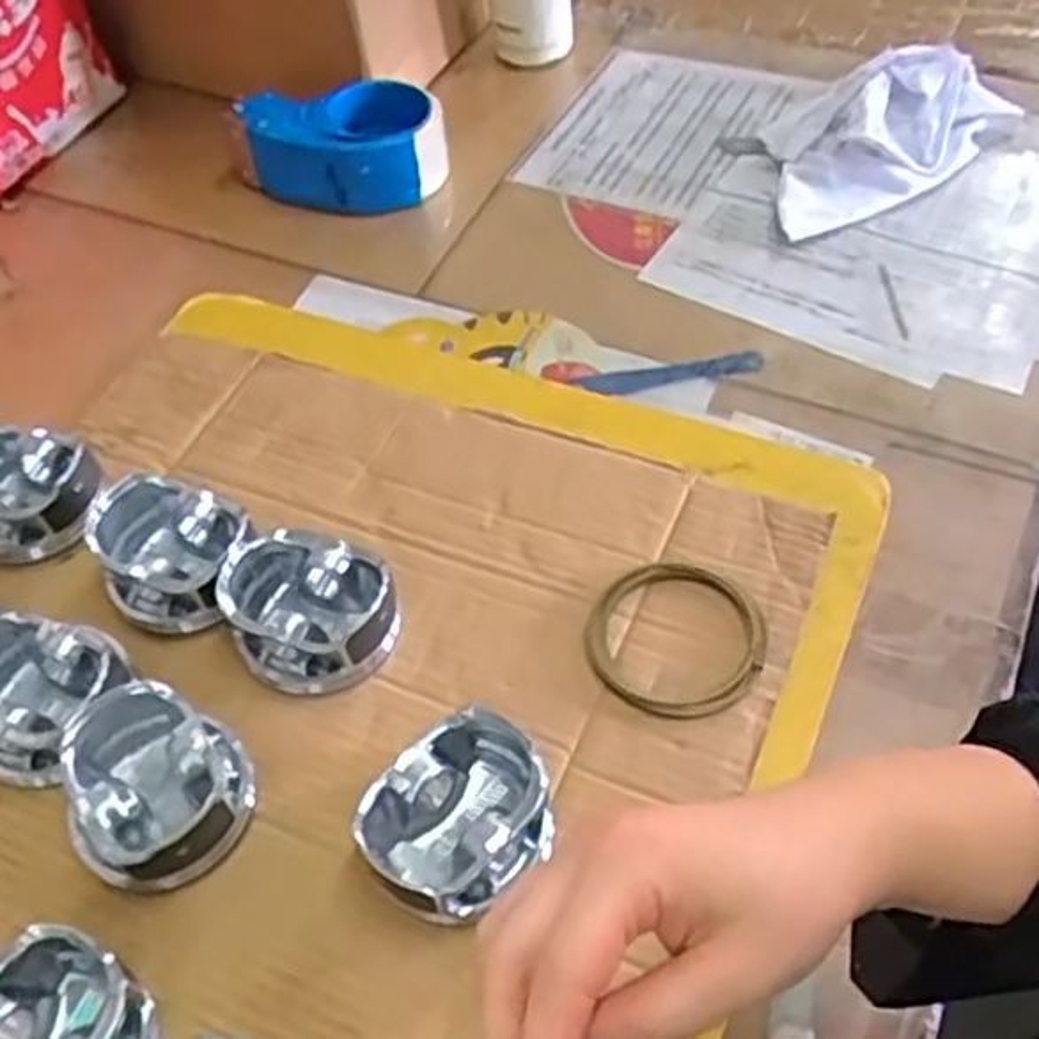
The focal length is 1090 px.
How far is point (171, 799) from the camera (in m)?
0.485
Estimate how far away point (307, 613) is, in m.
0.545
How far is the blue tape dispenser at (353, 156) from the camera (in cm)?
80.2
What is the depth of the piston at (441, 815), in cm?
49.2
